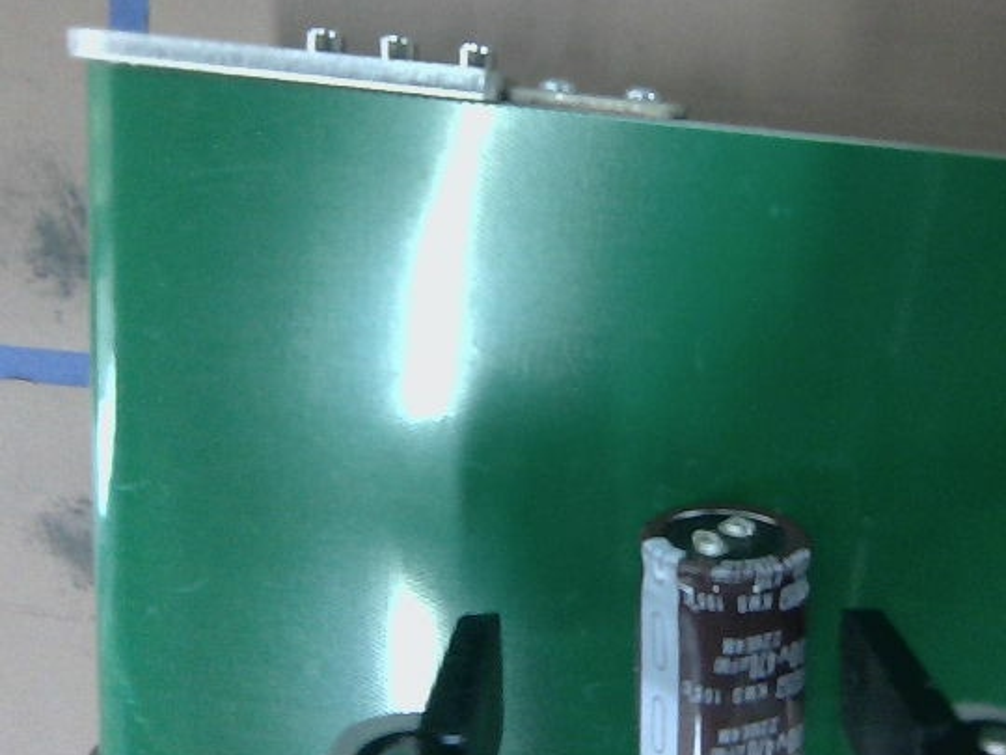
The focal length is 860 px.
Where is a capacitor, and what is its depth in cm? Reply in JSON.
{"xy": [721, 645], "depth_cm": 15.2}
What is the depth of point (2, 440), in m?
0.249
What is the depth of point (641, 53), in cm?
21.9
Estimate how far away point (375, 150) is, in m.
0.158
